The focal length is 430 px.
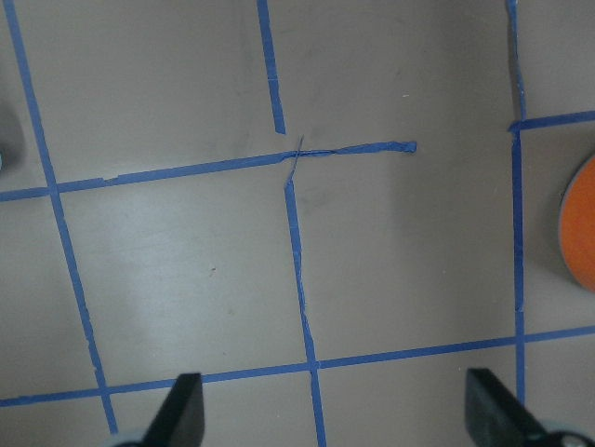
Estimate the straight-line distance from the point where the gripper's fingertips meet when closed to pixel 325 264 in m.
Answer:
0.299

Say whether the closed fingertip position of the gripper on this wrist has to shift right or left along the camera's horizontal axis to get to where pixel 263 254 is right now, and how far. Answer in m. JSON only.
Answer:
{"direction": "left", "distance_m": 0.050}

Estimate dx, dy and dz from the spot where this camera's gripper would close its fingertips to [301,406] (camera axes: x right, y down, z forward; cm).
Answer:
(-0.9, 14.7, 32.6)

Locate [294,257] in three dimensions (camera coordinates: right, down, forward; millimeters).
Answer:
(-5, 34, 458)

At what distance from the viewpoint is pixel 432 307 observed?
1.531 feet

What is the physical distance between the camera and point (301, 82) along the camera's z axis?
42.8 centimetres

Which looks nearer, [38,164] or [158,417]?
[158,417]

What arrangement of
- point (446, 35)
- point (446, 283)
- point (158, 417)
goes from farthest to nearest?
1. point (446, 283)
2. point (446, 35)
3. point (158, 417)

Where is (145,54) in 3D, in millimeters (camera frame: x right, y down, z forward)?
(-151, -168, 425)

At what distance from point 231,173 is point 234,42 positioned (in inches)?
5.03

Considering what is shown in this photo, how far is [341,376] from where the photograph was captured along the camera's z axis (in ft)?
1.577

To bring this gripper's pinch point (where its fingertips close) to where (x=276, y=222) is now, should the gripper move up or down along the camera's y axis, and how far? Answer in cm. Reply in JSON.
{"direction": "up", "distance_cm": 6.1}

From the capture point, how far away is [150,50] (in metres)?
0.424

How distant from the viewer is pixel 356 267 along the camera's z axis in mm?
459

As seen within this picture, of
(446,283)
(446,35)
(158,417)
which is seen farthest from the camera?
(446,283)

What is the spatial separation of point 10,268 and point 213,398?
26.1 cm

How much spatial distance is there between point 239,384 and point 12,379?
257 millimetres

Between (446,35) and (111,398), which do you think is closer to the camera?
(446,35)

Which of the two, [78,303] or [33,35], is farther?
[78,303]

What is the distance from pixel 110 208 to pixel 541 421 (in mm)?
534

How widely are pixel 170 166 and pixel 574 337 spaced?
0.472 m

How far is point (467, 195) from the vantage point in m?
0.446

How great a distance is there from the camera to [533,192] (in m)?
0.445

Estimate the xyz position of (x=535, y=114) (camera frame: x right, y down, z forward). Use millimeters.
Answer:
(237, -111, 432)

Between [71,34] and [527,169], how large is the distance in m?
0.476

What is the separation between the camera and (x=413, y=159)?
440mm

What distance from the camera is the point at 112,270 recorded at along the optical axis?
1.514 feet
